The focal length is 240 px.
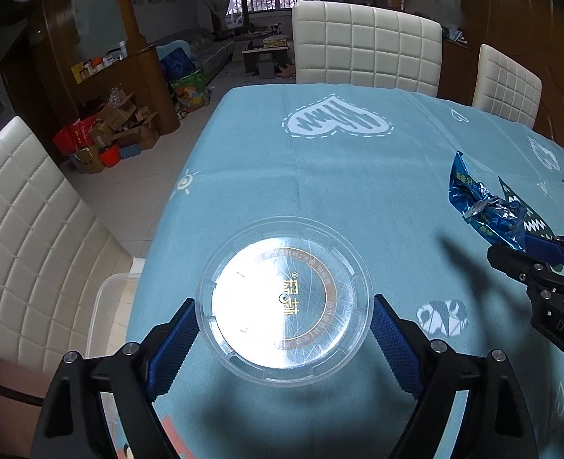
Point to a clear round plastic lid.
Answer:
(284, 301)

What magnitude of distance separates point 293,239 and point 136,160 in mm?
2149

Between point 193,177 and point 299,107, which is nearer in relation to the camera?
point 193,177

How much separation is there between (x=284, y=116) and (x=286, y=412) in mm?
367

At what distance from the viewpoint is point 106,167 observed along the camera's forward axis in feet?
5.78

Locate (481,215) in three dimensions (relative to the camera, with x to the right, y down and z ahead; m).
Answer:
(0.145, -0.011, 0.128)

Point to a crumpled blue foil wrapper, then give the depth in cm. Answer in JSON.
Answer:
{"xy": [486, 208], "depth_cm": 12.3}

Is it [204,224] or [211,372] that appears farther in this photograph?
[204,224]

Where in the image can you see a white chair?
(25, 243)

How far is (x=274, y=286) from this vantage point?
0.12 meters

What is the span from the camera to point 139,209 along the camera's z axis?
1.36 metres

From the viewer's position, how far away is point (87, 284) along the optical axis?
0.40 m

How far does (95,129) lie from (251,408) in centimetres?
230.8

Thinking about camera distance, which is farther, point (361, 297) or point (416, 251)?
point (416, 251)

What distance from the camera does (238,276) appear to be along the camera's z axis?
0.12 metres

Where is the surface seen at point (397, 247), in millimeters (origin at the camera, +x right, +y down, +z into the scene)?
(102, 16, 191)

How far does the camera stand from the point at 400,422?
107 mm

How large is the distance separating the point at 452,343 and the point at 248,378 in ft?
0.51

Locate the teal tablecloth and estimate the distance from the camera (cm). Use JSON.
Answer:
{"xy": [323, 173], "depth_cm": 25.3}

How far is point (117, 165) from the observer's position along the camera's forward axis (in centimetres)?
174.4

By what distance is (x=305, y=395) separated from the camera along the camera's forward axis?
12.9 centimetres
